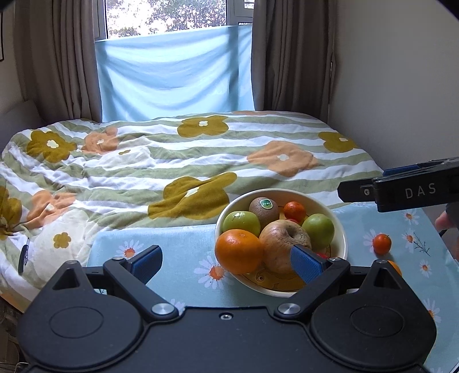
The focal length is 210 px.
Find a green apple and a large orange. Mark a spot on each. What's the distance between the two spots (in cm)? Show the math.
Green apple: at (246, 220), depth ≈ 29.4 cm
Large orange: at (238, 248), depth ≈ 23.6 cm
Offset in the image plane ≈ 2.9 cm
Depth offset = 29.4 - 23.6 = 5.8 cm
Straight-line distance = sqrt(offset in the image plane^2 + depth offset^2) = sqrt(2.9^2 + 5.8^2) = 6.5 cm
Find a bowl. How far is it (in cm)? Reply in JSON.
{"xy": [265, 281], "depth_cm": 27.2}
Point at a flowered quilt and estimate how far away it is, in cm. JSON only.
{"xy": [74, 180], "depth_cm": 78.7}
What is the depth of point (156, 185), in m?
0.753
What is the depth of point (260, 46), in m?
1.099
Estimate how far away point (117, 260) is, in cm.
9.8
